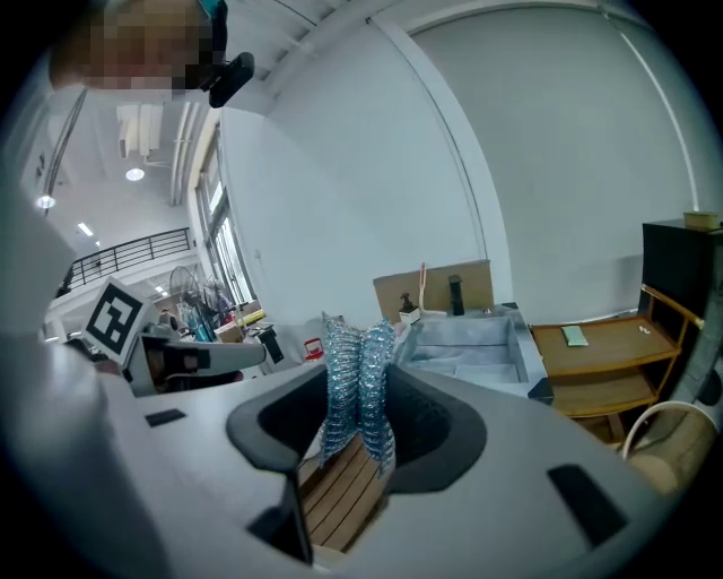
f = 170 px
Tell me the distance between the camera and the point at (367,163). Approximately 82.2 centimeters
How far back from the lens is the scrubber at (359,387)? Approximately 9.3 centimeters
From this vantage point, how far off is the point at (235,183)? Approximately 158.2 centimeters
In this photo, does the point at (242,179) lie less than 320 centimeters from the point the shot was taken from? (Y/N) Y
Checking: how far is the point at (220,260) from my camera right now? Approximately 304.8 centimeters
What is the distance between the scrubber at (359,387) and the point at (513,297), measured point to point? Approximately 87.7 centimeters
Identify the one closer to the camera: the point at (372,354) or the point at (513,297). The point at (372,354)
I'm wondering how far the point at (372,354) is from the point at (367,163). Approximately 101.3 centimeters
